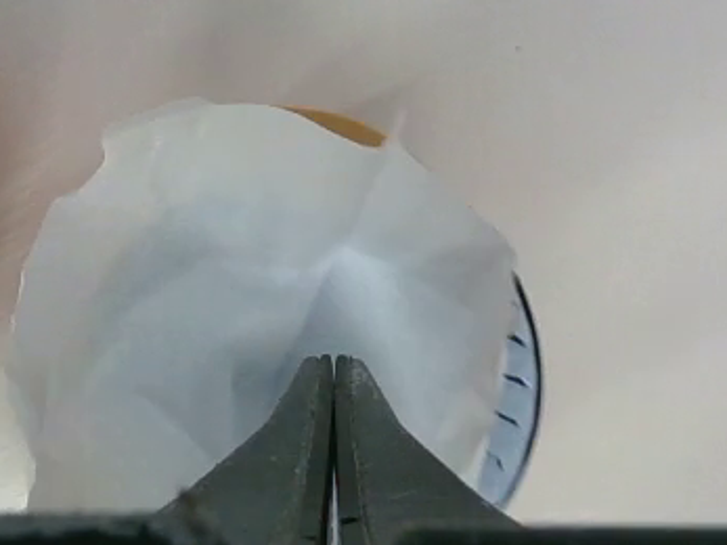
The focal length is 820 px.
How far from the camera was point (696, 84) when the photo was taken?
0.409 meters

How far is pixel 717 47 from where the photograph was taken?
40.9 cm

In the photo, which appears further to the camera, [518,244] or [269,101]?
[518,244]

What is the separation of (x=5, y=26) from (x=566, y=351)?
30.2cm

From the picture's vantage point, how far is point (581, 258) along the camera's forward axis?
411 millimetres

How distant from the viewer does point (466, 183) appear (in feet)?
1.291

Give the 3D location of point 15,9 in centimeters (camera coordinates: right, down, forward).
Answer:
(-14.8, -11.2, 34.4)

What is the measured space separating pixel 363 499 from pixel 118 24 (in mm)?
319

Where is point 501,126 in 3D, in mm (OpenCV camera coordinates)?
(66, -69, 393)

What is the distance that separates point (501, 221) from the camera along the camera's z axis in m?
0.400

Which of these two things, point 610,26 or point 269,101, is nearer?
point 269,101

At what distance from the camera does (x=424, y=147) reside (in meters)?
0.387

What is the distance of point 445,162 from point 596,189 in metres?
0.079

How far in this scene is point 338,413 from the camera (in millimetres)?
111

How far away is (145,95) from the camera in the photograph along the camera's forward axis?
1.178 ft

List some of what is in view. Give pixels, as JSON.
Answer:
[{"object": "blue ribbed glass dripper", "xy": [516, 378]}, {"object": "white paper coffee filter", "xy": [258, 294]}]

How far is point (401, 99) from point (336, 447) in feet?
0.982

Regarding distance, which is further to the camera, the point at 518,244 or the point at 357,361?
the point at 518,244
